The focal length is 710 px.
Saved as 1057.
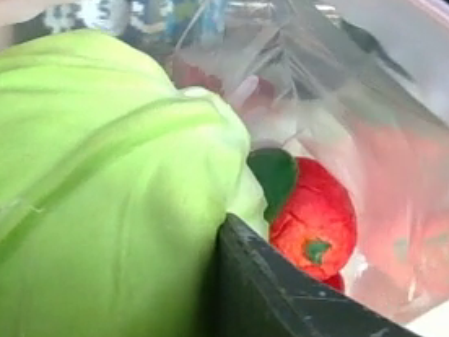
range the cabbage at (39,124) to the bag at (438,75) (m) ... 0.074
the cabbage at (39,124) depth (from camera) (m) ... 0.126
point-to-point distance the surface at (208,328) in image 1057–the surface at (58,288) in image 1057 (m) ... 0.032
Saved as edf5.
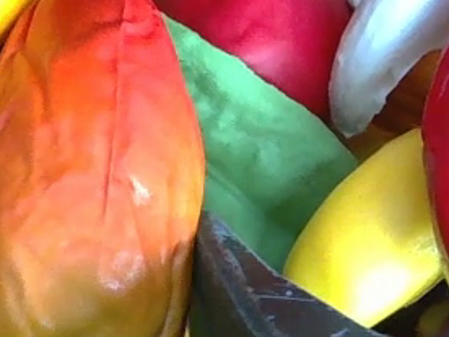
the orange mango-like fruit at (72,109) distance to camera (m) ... 0.123
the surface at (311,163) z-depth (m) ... 0.211
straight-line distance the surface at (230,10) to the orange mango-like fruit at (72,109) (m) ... 0.109
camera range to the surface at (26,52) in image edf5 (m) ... 0.134
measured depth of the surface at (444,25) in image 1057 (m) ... 0.135
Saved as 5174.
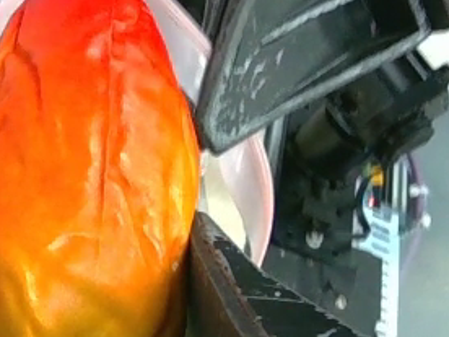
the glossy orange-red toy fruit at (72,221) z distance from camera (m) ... 0.114
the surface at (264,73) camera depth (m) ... 0.222
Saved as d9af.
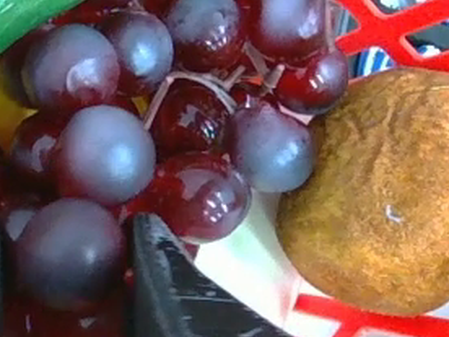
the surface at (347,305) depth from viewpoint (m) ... 0.204
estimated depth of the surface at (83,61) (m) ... 0.137
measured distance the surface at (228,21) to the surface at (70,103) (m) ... 0.047
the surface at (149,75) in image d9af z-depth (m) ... 0.156
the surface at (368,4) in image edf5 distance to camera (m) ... 0.210
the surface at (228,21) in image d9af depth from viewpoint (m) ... 0.166
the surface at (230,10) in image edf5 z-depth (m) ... 0.221
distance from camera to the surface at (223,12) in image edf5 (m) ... 0.221
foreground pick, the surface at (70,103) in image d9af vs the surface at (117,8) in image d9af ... surface at (70,103) in image d9af
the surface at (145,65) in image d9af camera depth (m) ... 0.154
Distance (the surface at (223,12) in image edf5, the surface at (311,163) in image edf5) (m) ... 0.054
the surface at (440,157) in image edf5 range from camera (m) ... 0.169
